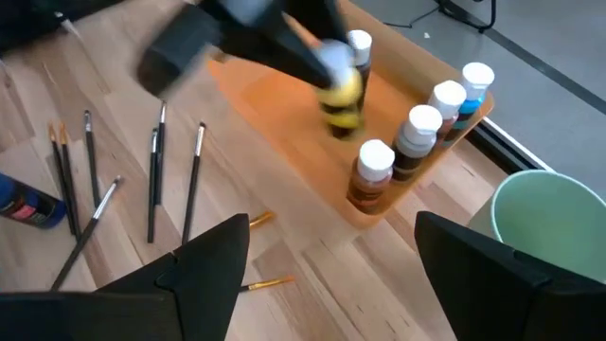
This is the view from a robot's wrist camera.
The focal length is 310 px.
Question: By how much should the gripper move forward to bring its tips level with the translucent orange tray at (276, 114)?
Answer: 28.3 centimeters

Question: Determine if the translucent orange tray at (276, 114) is positioned left of the end effector. (Y/N)
Answer: Y

